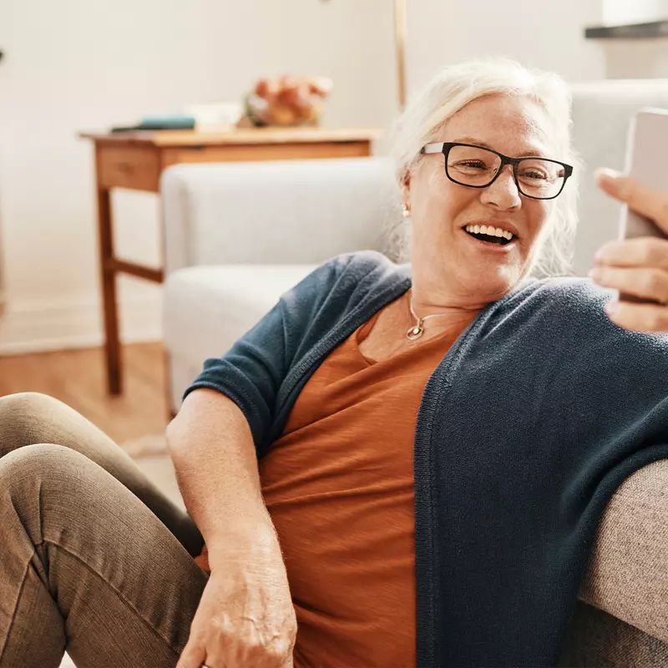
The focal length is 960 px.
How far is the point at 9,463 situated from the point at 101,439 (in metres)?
0.24

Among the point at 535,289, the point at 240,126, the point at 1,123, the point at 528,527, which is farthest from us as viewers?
the point at 1,123

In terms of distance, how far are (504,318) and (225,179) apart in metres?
1.29

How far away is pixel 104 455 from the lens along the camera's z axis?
46.7 inches

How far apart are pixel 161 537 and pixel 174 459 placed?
14cm

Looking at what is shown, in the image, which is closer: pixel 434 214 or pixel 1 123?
pixel 434 214

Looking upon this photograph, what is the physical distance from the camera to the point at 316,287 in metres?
1.26

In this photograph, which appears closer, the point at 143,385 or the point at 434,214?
the point at 434,214

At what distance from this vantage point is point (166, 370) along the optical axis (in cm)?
242

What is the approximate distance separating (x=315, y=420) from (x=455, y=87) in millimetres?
423

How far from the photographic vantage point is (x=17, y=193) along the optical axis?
363 centimetres

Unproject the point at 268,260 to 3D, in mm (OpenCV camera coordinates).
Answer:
(-156, -176, 2283)

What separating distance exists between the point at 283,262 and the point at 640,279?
1.65 m

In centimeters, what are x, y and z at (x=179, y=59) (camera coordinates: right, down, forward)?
(-61, -108, 377)

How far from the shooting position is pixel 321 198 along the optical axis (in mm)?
2307

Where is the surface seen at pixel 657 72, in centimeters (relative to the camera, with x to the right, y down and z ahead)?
(83, -67, 247)

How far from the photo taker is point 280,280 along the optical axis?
1.96 meters

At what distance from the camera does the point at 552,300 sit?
1039 mm

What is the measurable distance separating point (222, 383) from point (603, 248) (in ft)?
1.85

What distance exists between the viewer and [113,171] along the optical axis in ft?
9.24

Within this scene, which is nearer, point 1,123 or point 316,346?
point 316,346

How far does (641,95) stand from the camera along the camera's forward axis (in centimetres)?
166

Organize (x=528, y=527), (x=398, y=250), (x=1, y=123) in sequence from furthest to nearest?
(x=1, y=123)
(x=398, y=250)
(x=528, y=527)
